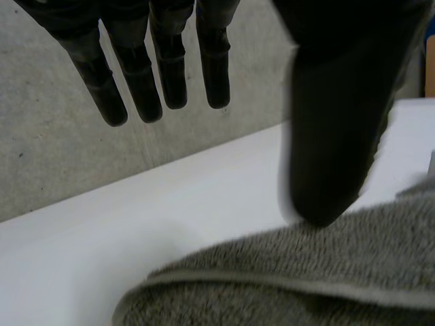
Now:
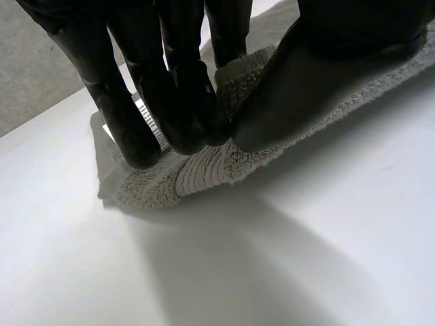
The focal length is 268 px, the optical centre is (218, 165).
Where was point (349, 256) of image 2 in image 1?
out of view
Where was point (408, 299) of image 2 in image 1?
out of view
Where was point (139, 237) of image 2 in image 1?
out of view
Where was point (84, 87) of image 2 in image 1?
[46, 207]
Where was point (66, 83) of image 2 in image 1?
[23, 198]
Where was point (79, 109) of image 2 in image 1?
[17, 245]
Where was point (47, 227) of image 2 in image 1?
out of view
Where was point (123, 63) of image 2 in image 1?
[110, 183]
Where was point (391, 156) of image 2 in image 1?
out of view
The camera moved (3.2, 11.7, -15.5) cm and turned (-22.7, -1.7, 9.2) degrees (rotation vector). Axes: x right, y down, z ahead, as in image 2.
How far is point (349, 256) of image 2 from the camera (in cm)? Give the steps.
Match in image 1: out of view, so can't triangulate
Depth by eye ~ 24.2 cm
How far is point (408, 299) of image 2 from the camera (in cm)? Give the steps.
Match in image 1: out of view, so can't triangulate
Depth by eye ~ 21.3 cm
